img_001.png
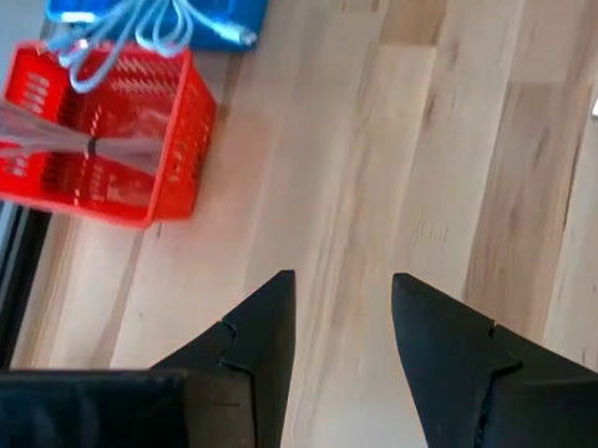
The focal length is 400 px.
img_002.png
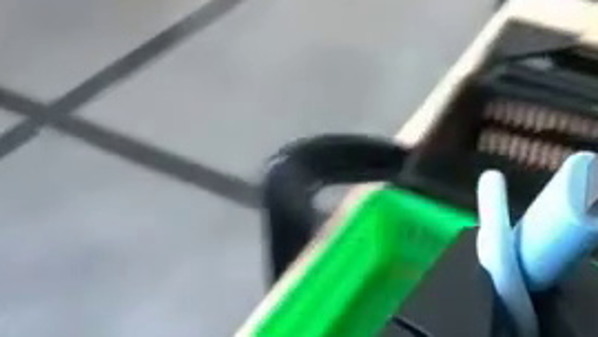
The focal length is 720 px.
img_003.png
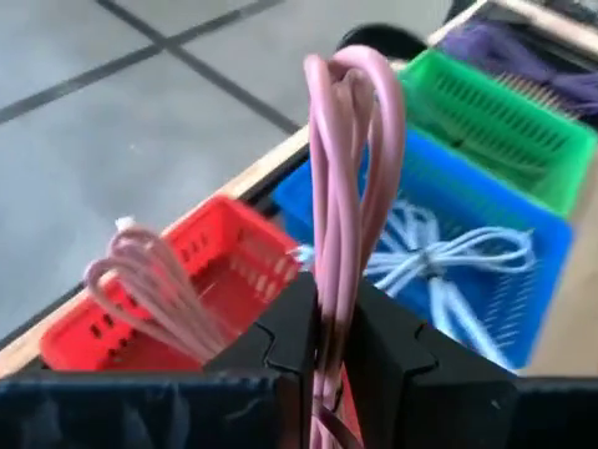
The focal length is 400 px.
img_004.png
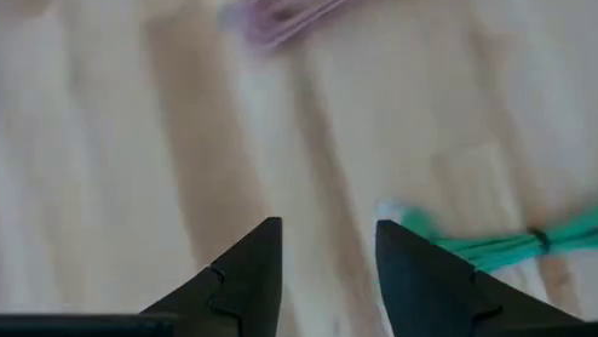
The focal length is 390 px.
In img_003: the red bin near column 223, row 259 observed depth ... 24.0 cm
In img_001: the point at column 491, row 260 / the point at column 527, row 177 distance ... 5.2 cm
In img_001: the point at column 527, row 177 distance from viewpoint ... 22.5 cm
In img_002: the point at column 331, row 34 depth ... 239.2 cm
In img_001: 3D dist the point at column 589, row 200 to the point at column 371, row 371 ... 15.5 cm
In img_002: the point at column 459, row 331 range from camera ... 7.1 cm
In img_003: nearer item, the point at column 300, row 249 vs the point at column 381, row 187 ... the point at column 381, row 187
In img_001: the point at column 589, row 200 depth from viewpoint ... 21.2 cm
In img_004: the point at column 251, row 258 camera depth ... 7.9 cm
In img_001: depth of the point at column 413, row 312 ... 8.7 cm
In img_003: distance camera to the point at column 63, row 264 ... 117.7 cm
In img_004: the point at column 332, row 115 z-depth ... 21.6 cm
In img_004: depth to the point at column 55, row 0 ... 22.1 cm
